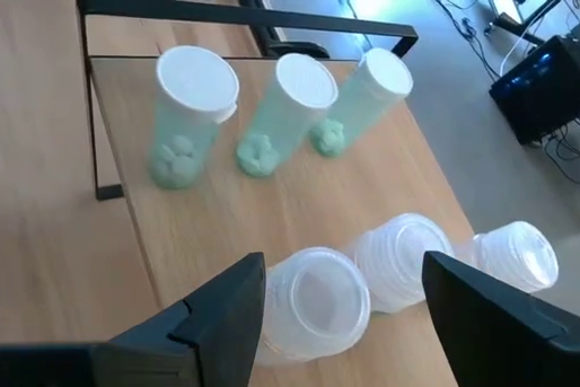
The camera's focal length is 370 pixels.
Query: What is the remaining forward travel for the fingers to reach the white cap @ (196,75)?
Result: 2.6 centimetres more.
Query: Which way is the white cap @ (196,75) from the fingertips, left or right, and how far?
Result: About 4.8 centimetres left, I think.
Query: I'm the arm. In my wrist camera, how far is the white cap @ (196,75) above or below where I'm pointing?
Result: I'd say 5.3 centimetres up.
